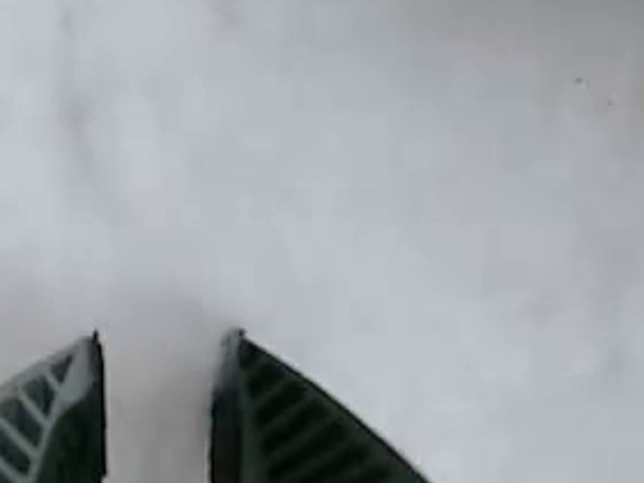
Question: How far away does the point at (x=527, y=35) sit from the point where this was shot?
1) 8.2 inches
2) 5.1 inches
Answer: 2)

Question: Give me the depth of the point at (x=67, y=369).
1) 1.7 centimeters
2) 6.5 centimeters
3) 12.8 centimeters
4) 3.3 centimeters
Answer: 3)

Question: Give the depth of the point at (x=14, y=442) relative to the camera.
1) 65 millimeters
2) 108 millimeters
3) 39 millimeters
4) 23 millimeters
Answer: 2)

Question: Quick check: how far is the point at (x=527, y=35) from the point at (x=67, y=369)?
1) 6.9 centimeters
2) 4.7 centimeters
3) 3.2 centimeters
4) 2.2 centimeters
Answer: 1)

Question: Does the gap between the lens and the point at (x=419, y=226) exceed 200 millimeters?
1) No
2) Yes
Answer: 1)

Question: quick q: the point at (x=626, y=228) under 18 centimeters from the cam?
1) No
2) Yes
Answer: 2)

